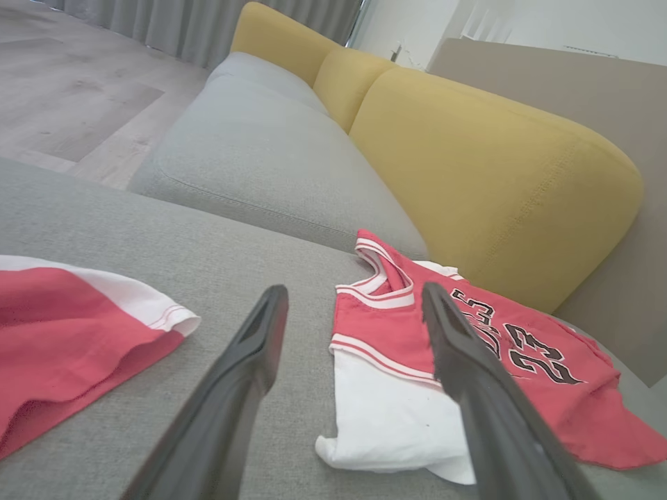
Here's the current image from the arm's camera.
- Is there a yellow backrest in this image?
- Yes
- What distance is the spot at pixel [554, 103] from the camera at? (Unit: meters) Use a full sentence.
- From the look of it, the spot at pixel [554, 103] is 0.958 m from the camera.
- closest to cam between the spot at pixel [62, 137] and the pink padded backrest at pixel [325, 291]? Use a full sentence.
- I don't see a pink padded backrest.
